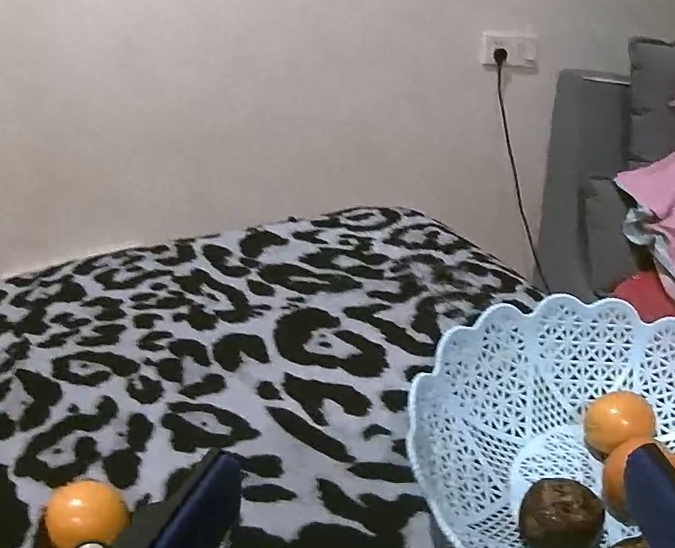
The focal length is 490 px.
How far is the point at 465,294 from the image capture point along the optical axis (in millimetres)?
384

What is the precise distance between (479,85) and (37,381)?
1.19 metres

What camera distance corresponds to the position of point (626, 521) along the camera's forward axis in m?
0.19

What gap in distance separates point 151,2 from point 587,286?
133.4cm

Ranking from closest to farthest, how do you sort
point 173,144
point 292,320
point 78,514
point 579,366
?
point 78,514
point 579,366
point 292,320
point 173,144

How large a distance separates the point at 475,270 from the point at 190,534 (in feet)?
1.24

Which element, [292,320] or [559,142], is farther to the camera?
[559,142]

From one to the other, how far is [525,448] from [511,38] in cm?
120.6

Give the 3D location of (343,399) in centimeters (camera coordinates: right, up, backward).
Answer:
(0.2, -7.4, -28.5)

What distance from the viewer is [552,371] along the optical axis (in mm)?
270

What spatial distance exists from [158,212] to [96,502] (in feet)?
3.31

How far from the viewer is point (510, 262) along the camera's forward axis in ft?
4.66

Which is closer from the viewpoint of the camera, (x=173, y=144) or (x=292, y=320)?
(x=292, y=320)

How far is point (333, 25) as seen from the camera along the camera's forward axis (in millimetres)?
1034

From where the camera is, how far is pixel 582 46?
1.19 m

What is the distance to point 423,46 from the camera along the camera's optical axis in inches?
43.42

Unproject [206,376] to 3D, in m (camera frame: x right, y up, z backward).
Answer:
(-0.086, -0.064, -0.305)

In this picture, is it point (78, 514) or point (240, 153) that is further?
point (240, 153)

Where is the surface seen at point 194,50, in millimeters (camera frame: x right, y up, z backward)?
(-335, 495, -983)

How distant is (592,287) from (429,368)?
1131mm

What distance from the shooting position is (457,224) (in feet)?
4.35

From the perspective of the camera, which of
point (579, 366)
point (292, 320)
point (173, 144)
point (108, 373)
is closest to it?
point (579, 366)

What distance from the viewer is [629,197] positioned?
1092 millimetres
